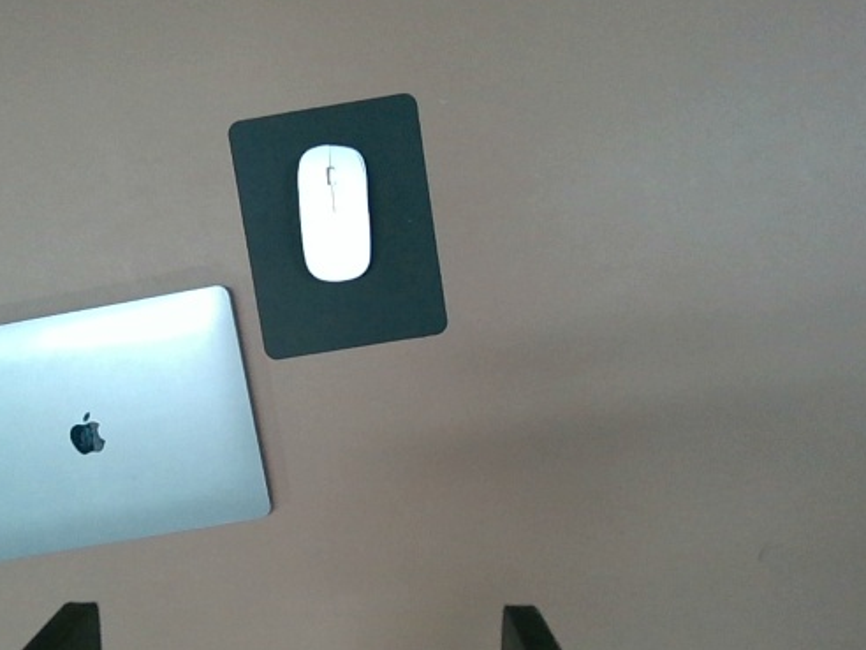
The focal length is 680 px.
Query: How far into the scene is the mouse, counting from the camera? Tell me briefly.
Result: Around 56.5 centimetres.
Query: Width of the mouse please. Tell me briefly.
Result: About 5.9 centimetres.
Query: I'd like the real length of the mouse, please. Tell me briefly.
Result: Approximately 11.2 centimetres.
